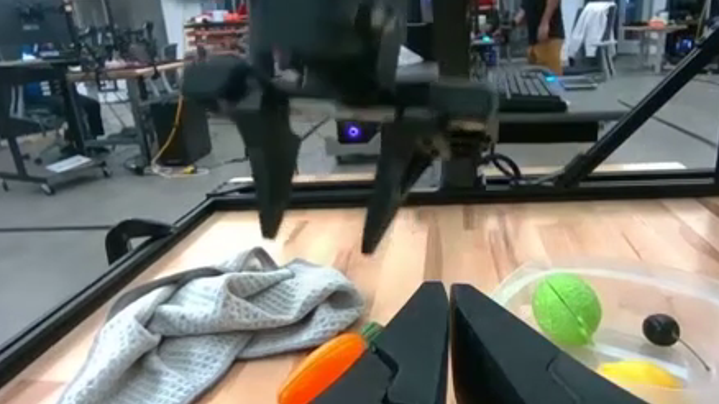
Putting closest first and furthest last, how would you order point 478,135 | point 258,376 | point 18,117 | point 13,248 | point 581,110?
point 478,135, point 258,376, point 581,110, point 13,248, point 18,117

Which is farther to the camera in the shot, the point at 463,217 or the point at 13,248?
the point at 13,248

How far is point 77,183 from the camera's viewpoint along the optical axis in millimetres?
3734

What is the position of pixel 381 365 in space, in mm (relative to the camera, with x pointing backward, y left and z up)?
(-69, -3, -21)

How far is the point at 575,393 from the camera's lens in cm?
6.0

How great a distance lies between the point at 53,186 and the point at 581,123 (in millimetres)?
3623

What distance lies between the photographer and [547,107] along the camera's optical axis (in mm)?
875

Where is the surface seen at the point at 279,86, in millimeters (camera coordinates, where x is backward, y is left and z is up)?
(-310, 45, 66)

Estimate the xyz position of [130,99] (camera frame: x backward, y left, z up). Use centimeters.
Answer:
(-370.4, 153.1, 68.9)

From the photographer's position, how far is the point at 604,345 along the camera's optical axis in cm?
38.4

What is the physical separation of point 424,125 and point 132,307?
304 millimetres

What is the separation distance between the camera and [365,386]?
6.4 cm

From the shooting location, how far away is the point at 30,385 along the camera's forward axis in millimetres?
427

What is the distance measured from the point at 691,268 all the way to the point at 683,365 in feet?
0.559

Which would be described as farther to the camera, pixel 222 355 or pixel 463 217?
pixel 463 217

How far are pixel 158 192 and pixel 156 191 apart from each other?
0.61 inches

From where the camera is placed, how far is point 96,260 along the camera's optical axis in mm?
2455

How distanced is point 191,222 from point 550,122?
0.576 meters

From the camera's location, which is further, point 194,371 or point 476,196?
point 476,196

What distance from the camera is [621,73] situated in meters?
3.836

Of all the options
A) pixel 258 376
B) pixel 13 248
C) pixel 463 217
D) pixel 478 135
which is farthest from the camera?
pixel 13 248

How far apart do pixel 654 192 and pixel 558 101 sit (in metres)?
0.264

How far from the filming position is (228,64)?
315mm
